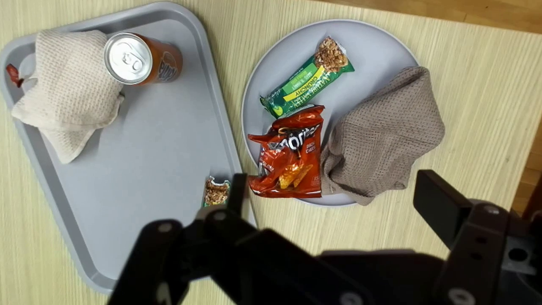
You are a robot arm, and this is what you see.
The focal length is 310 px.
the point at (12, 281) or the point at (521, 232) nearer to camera the point at (521, 232)
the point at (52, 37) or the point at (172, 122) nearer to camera the point at (52, 37)
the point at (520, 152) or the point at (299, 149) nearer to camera the point at (299, 149)
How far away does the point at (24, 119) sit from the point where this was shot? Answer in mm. roughly 398 mm
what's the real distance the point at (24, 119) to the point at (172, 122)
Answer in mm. roughly 181 mm
